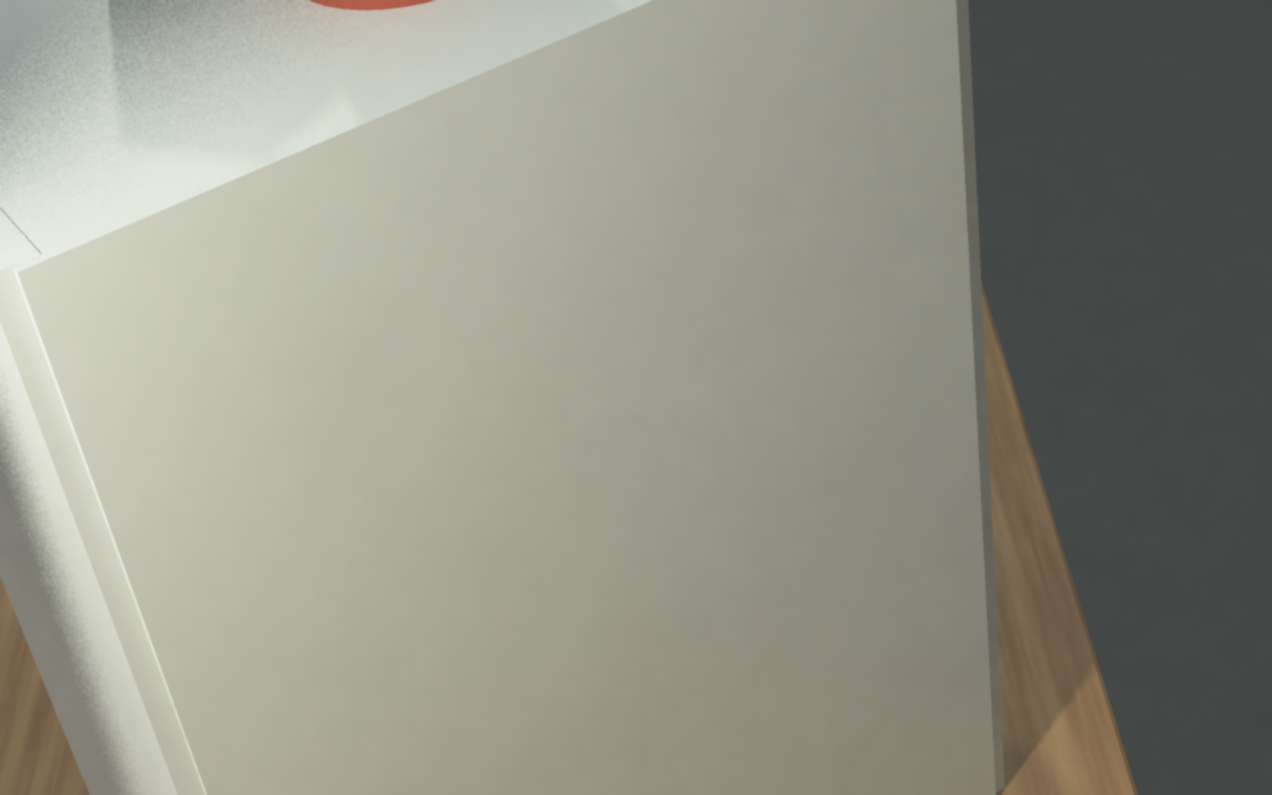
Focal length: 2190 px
the point at (112, 712) camera range: 73 cm
the point at (1263, 610) / the point at (704, 205) distance: 144 cm
measured depth of the point at (534, 533): 71 cm
d(the point at (456, 664), the point at (534, 533)): 5 cm
